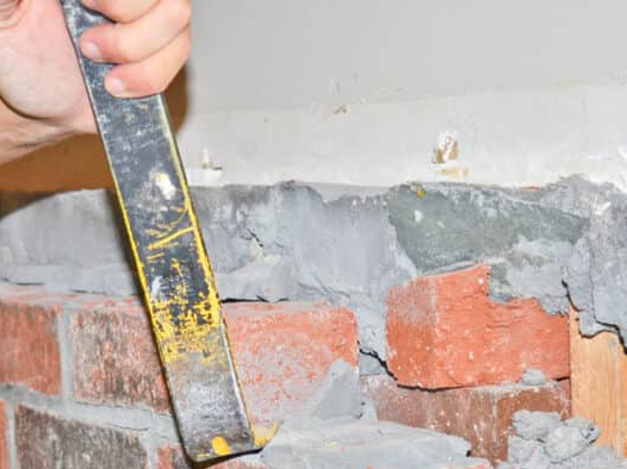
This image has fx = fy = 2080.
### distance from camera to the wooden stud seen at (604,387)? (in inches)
About 47.5 in.

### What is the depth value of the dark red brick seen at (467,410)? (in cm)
I'd say 123.9 cm.

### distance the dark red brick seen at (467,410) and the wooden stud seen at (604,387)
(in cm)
Around 8.3 cm.

